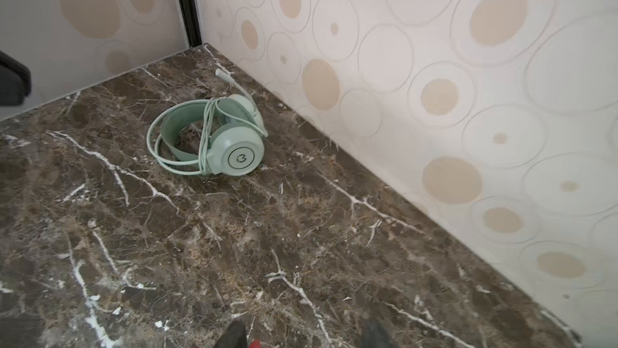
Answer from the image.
Reading across the image the way English is read, which one comes earlier, the marble or the green headset?
the marble
When pixel columns are numbered from the right, which object has the smaller column index, the marble or the green headset?
the green headset
Reading the image from its top edge downward, does the marble come before the green headset?
no
Using top-left origin pixel coordinates, which of the marble or the green headset has the minimum vertical coordinate?
the green headset
